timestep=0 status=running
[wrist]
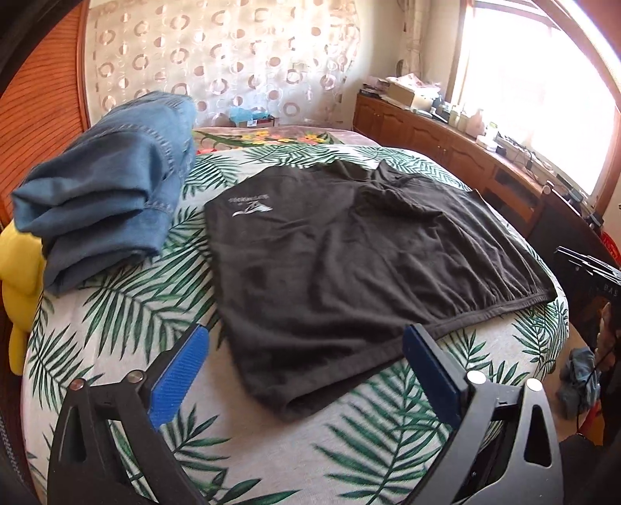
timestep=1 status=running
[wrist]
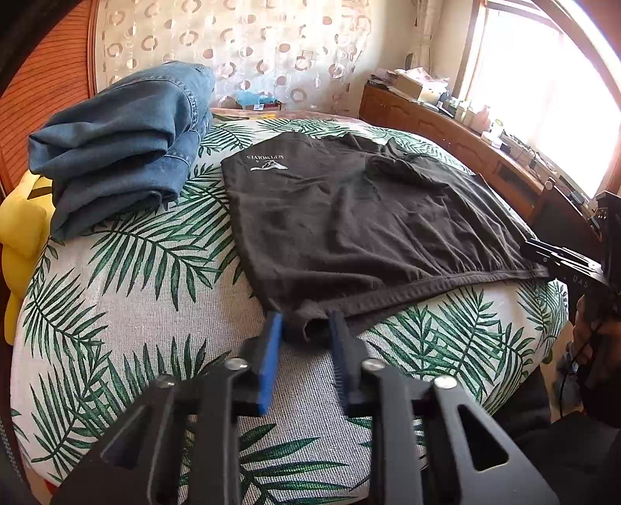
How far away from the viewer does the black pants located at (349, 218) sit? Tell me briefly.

The camera is 18.8 cm from the black pants located at (349, 218).

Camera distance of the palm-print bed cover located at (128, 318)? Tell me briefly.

I'd estimate 11.2 cm.

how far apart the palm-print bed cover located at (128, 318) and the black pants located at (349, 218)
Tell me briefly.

~17.4 cm

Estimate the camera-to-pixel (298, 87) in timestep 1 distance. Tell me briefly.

I'd say 158.6 cm.

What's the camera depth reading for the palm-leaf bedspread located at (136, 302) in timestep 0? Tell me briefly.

Roughly 15.0 cm.

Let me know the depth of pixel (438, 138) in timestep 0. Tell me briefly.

121.0 cm or so.

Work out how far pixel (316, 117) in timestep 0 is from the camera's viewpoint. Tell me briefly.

About 178.9 cm from the camera.

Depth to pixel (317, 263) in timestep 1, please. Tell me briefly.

Approximately 15.1 cm.

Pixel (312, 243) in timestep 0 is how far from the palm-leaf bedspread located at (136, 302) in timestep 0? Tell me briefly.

Approximately 15.3 cm.

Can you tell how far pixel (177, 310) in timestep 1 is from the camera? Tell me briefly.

That's 12.3 cm.

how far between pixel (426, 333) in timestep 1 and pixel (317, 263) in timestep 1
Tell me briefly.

Approximately 8.4 cm.

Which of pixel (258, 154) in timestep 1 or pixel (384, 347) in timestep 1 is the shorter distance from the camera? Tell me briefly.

Pixel (384, 347) in timestep 1 is closer to the camera.

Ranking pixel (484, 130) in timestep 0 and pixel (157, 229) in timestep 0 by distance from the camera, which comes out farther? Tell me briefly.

Pixel (484, 130) in timestep 0 is further.

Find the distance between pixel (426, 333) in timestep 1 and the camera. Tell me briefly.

Close to 13.4 cm.

